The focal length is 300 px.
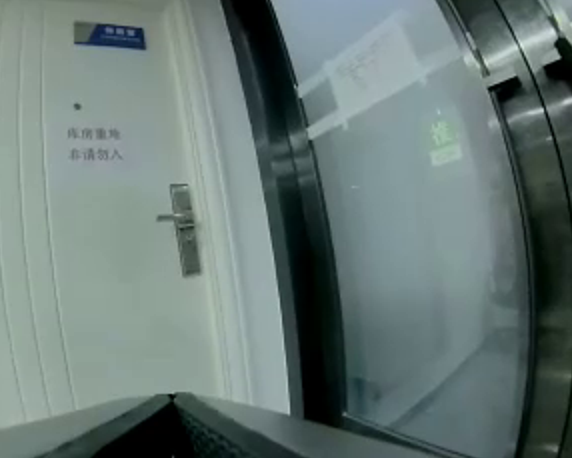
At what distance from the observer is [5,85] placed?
2.155 feet

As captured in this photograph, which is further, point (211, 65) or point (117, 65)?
point (211, 65)

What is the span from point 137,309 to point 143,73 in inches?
35.24

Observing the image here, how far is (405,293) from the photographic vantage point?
0.979m

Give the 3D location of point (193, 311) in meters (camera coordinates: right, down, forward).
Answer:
(-0.311, 0.288, 0.996)

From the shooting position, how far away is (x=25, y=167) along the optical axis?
0.684 meters

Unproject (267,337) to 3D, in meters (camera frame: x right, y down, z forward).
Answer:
(-0.059, 0.415, 1.147)

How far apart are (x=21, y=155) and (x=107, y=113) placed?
0.338m

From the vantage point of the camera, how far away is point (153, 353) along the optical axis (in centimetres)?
87.3

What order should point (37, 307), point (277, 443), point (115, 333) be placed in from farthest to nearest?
point (115, 333), point (37, 307), point (277, 443)

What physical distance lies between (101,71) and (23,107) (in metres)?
0.324

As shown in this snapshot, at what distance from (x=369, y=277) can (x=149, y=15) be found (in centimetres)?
137.0

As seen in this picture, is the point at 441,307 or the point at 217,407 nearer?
the point at 217,407

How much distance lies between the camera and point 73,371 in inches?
27.12

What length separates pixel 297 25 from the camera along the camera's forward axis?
3.889 ft

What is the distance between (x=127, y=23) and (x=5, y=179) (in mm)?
825

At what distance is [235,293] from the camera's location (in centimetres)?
106.0

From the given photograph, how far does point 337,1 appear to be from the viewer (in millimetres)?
1026

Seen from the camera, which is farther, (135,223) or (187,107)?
(187,107)

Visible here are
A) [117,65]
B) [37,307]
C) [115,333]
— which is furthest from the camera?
[117,65]

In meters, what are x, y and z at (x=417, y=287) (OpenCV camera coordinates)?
(0.404, 0.169, 0.950)

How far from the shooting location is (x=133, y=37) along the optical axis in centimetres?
100.4

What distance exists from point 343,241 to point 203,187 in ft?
1.797
